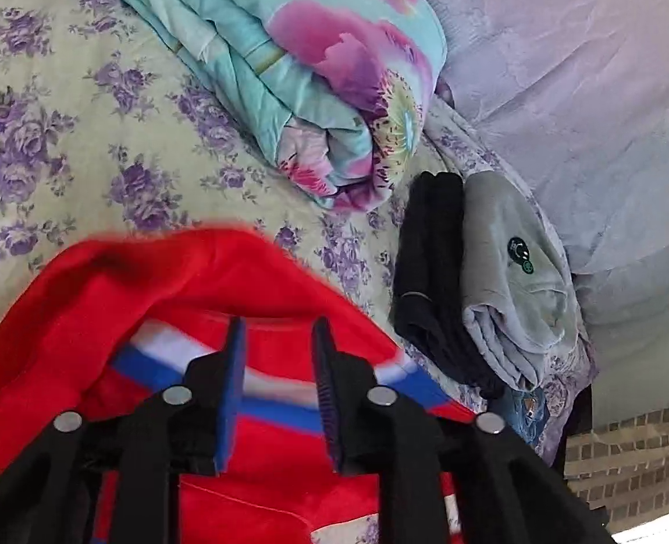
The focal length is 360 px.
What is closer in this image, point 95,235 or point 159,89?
point 95,235

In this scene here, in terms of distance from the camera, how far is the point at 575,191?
58.7cm

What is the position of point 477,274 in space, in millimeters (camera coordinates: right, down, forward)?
(144, 4, 341)

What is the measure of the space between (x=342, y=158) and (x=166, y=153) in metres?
0.13

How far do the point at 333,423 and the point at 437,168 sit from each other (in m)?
0.52

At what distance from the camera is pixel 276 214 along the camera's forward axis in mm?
254

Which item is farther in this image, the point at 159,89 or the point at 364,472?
the point at 159,89

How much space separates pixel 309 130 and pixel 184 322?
159 millimetres

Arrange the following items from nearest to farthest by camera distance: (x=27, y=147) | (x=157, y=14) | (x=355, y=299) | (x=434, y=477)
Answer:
(x=434, y=477) < (x=27, y=147) < (x=157, y=14) < (x=355, y=299)

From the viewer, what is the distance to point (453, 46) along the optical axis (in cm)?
49.2

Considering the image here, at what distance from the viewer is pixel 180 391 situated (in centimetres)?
7.4

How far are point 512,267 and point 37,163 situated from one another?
44.9 centimetres

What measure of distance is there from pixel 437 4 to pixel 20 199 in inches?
23.73

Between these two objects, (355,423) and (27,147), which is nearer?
(355,423)

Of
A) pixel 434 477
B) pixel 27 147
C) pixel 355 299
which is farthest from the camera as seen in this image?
pixel 355 299

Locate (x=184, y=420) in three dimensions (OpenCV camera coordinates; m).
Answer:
(-0.032, 0.034, 0.070)

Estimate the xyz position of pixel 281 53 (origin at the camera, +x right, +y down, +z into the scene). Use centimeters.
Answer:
(-3.3, -15.3, 21.6)

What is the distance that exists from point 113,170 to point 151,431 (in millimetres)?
163

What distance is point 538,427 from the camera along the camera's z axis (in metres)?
0.59

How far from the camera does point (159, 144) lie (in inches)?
7.60

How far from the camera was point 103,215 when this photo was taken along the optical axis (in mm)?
158

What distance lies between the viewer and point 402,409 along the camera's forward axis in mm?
76

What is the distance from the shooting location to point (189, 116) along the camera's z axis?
21.5 cm
